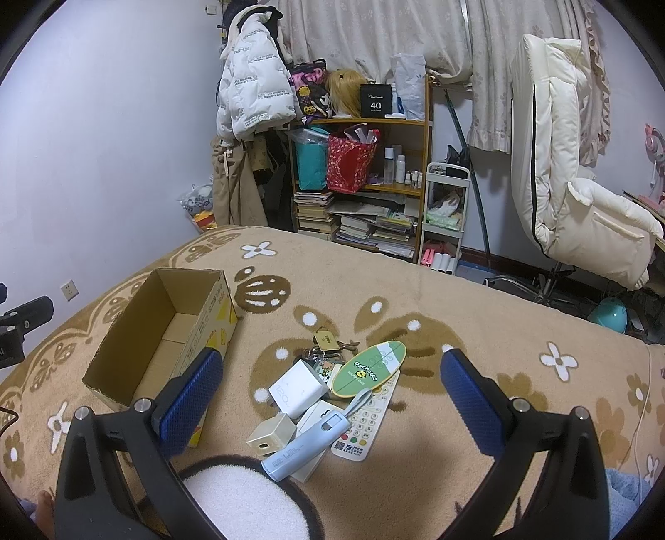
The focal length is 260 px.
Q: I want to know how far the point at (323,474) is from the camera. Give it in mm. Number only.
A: 226
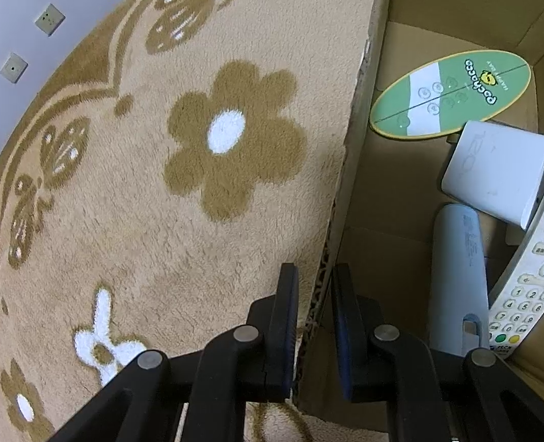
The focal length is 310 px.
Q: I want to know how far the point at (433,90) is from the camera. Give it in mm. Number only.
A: 177
